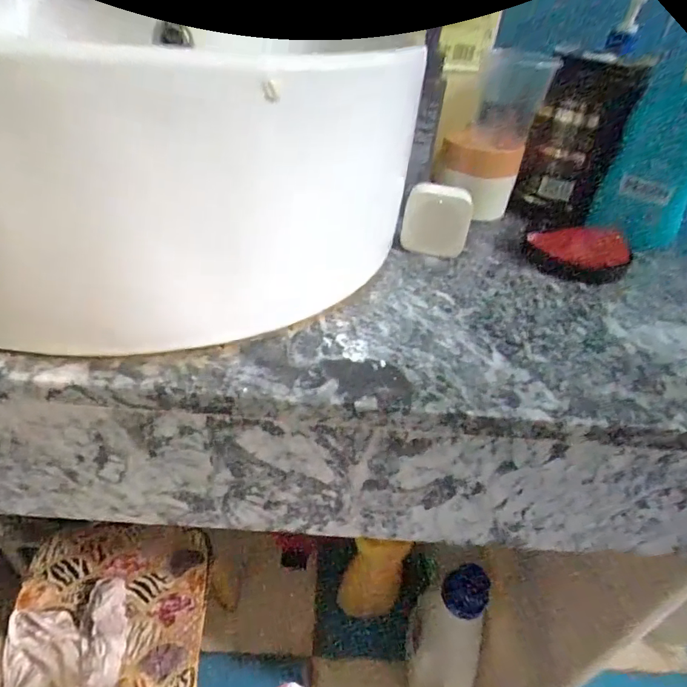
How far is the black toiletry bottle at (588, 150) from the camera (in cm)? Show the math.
Edges: (604, 51), (548, 229)
Physical size ≈ 17.7 cm
Size in pixels = sqrt((604 - 548)^2 + (229 - 51)^2) = 187 px
Focal length ≈ 480 px
Depth = focal length * physical size / size in pixels = 480 * 17.7 / 187 = 45.4 cm
